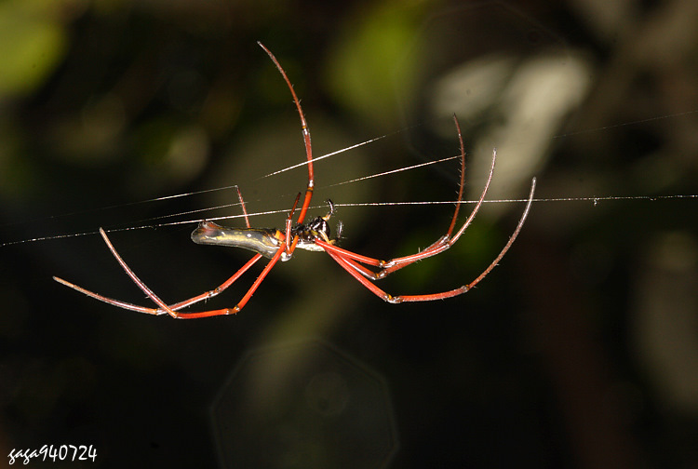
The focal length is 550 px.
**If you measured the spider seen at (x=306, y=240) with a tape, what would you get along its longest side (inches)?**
4.5 in

